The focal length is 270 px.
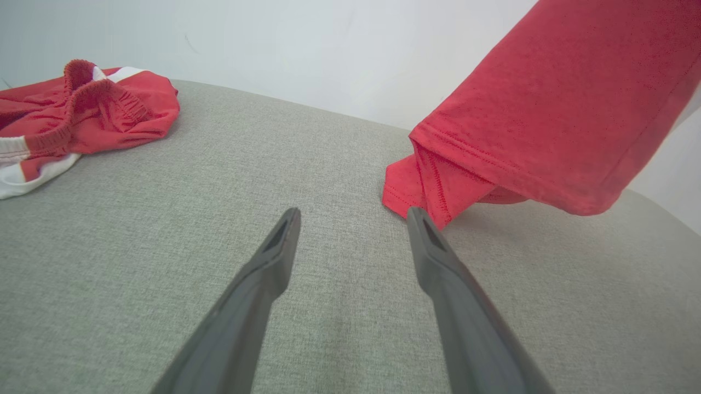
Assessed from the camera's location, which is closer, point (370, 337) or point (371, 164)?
point (370, 337)

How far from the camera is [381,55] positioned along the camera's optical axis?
54.8 centimetres

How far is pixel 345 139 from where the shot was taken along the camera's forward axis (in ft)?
1.120

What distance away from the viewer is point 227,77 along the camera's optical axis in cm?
57.2

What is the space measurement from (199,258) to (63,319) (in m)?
0.075

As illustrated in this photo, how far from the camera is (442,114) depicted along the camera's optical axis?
211 mm

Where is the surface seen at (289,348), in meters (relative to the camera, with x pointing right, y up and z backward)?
(-0.037, -0.082, -0.152)

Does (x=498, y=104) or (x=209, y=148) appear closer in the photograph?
(x=498, y=104)

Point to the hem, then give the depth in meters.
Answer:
[493,164], 0.195 meters

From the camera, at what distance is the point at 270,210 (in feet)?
0.710

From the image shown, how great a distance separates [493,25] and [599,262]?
0.489 meters

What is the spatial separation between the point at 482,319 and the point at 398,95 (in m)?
0.608

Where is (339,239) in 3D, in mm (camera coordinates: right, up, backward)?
(-11, -25, -211)

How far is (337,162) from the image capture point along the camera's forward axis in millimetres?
290

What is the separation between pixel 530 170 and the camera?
0.191 meters

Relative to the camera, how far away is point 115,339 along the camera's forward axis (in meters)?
0.135

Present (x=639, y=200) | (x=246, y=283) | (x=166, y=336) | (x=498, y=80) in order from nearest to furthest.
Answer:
(x=246, y=283) < (x=166, y=336) < (x=498, y=80) < (x=639, y=200)

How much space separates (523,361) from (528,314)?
7.35 inches
